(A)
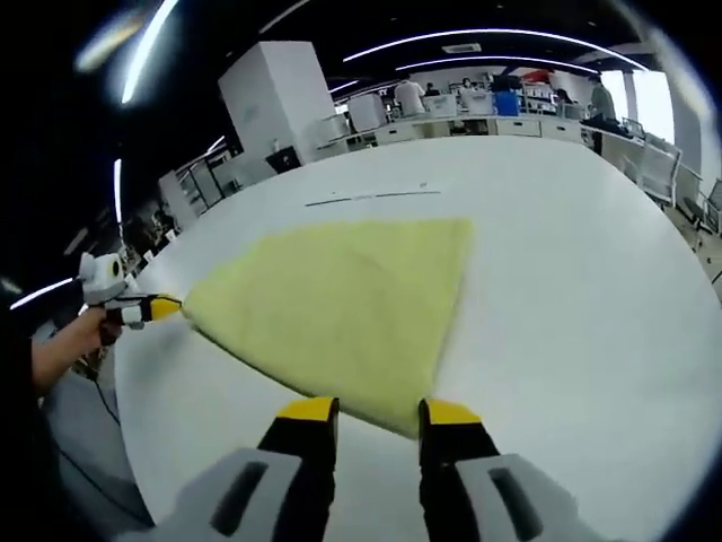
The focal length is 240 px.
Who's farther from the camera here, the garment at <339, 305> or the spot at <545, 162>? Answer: Farther: the spot at <545, 162>
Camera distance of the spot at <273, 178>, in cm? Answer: About 117.3 cm from the camera.
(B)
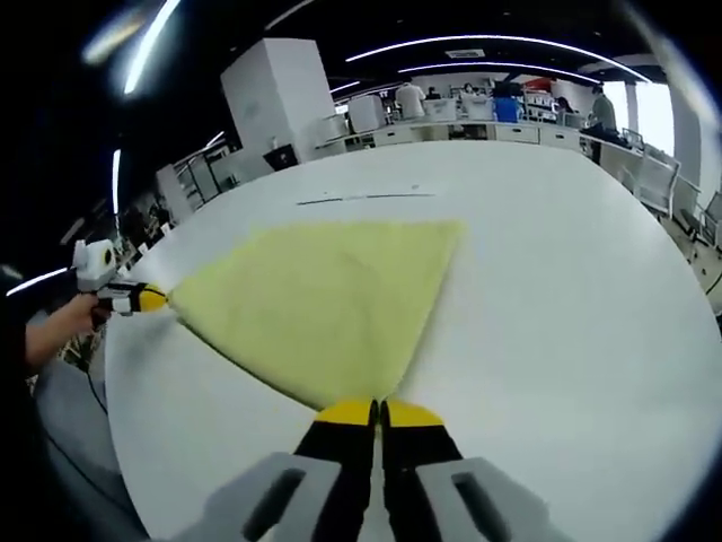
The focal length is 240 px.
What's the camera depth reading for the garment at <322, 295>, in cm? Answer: The camera is 20.5 cm from the garment at <322, 295>.
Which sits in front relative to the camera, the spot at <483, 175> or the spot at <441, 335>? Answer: Should be the spot at <441, 335>.
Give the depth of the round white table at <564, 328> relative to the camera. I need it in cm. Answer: 12.6 cm or so.
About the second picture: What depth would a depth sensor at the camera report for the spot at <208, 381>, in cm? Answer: 16.5 cm.
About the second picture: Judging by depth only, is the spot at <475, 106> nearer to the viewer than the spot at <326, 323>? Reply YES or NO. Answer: NO
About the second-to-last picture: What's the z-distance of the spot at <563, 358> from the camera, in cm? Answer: About 11.0 cm from the camera.
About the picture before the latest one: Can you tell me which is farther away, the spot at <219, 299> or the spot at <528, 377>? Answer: The spot at <219, 299> is further away.
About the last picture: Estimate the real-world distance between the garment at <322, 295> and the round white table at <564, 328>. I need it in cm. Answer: The distance is about 19.7 cm.
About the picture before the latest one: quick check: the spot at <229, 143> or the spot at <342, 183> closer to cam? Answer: The spot at <342, 183> is closest.
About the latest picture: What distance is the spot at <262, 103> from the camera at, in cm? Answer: Roughly 202.3 cm from the viewpoint.
